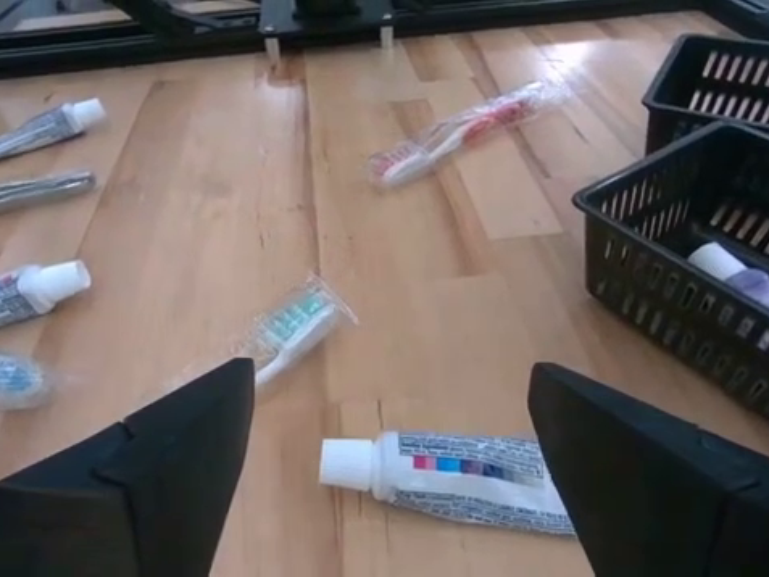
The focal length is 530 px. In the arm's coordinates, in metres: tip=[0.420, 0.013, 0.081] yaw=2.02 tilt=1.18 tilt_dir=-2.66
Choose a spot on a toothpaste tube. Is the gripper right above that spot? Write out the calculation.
Toothpaste tube: at (447, 469)
Spot straight below the gripper: (405, 552)
Gap right in the image ≈ 0.016 m
Gap up in the image ≈ 0.019 m
Image right, in the arm's axes = (cos(yaw), sin(yaw)) = (cos(2.02), sin(2.02)) = (-0.434, 0.901)
Image up, in the arm's axes = (-sin(yaw), cos(yaw)) = (-0.901, -0.434)
Move = gap right × image right + gap up × image up = 0.016 × (-0.434, 0.901) + 0.019 × (-0.901, -0.434) = (-0.024, 0.006) m
Goal = tip + move = (0.420, 0.013) + (-0.024, 0.006) = (0.396, 0.019) m
Length of the move = √((-0.024)² + 0.006²) = 0.025 m
Lined up (within 0.02 m)? 0.025 ≥ 0.02, so no
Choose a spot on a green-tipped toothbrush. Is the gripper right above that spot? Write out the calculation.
Green-tipped toothbrush: at (297, 326)
Spot straight below the gripper: (405, 552)
Gap right in the image ≈ -0.041 m
Gap up in the image ≈ 0.088 m
Image right, in the arm's axes = (cos(yaw), sin(yaw)) = (cos(2.02), sin(2.02)) = (-0.434, 0.901)
Image up, in the arm's axes = (-sin(yaw), cos(yaw)) = (-0.901, -0.434)
Move = gap right × image right + gap up × image up = -0.041 × (-0.434, 0.901) + 0.088 × (-0.901, -0.434) = (-0.061, -0.075) m
Goal = tip + move = (0.420, 0.013) + (-0.061, -0.075) = (0.359, -0.062) m
Length of the move = √((-0.061)² + (-0.075)²) = 0.097 m
Lined up (within 0.02 m)? 0.097 ≥ 0.02, so no
